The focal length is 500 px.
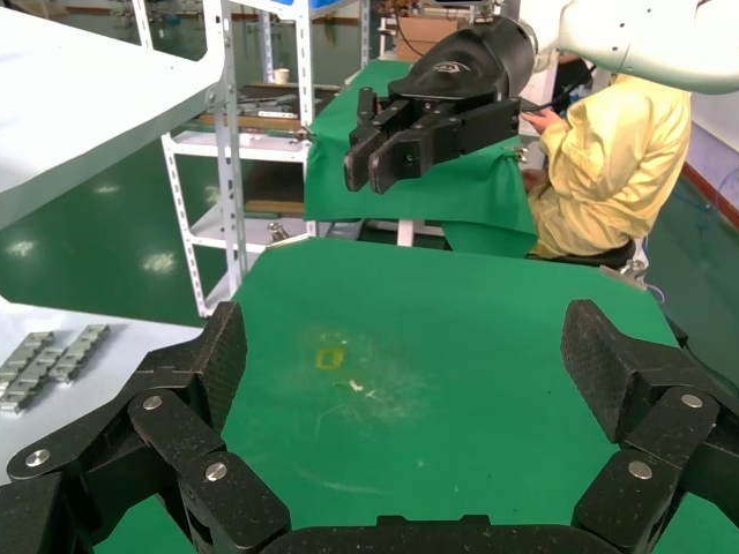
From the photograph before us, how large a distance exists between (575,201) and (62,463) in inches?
60.22

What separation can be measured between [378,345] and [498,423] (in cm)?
17.6

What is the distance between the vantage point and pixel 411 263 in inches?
32.07

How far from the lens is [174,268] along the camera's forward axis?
2.358 meters

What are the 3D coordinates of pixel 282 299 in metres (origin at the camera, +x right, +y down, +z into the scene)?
(-0.123, 0.032, 0.711)

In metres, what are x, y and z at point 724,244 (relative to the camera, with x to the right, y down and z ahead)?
(2.254, -0.208, 3.176)

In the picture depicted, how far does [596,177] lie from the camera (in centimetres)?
134.7

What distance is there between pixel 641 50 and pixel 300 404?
526 mm

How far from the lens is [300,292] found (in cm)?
72.8

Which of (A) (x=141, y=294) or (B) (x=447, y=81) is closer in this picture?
(B) (x=447, y=81)

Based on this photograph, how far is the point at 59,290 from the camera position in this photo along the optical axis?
7.114 ft

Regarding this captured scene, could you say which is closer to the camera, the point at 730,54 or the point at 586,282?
the point at 730,54

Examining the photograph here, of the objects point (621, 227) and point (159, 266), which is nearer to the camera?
point (621, 227)

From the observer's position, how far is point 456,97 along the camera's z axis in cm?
37.9

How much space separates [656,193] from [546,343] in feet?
3.151

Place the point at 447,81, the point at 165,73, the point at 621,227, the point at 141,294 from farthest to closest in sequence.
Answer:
1. the point at 141,294
2. the point at 621,227
3. the point at 165,73
4. the point at 447,81

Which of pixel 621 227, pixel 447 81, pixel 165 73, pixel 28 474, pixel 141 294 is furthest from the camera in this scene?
pixel 141 294

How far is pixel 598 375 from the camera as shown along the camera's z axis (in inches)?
5.30

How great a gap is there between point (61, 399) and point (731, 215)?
408.9 centimetres

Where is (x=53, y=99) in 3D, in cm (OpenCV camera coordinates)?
(-31.4, -17.6, 49.5)

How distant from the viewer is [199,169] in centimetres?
320.5

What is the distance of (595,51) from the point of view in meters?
0.538

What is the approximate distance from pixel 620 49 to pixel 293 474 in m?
0.549
